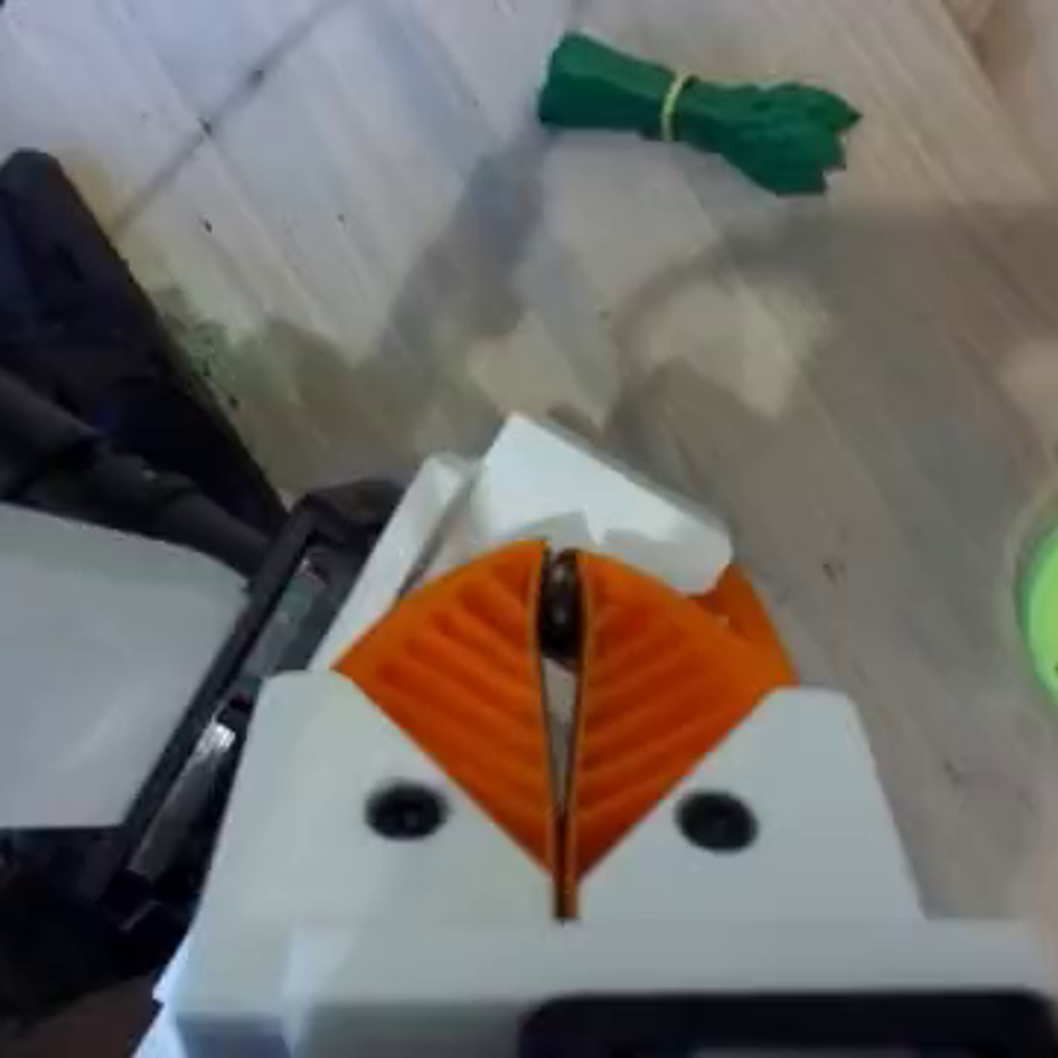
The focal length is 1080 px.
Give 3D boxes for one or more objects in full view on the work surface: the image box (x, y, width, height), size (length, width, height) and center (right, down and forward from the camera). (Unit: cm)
- green bundle: [538, 32, 323, 162]; [9.4, 3.0, 1.9]; [5.1, -13.1, 33.6] cm

